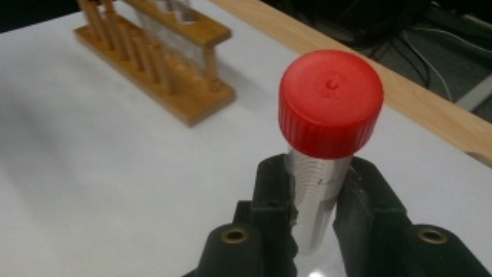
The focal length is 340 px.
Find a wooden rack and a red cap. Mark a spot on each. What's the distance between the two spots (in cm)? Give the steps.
Wooden rack: at (182, 83), depth ≈ 37.4 cm
Red cap: at (329, 86), depth ≈ 6.1 cm
Difference across the image ≈ 14.2 cm
Depth difference = 37.4 - 6.1 = 31.3 cm
Distance = sqrt(difference across the image^2 + depth difference^2) = sqrt(14.2^2 + 31.3^2) = 34.4 cm
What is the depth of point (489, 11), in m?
1.793
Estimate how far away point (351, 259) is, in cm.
8.7
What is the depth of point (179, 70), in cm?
38.9
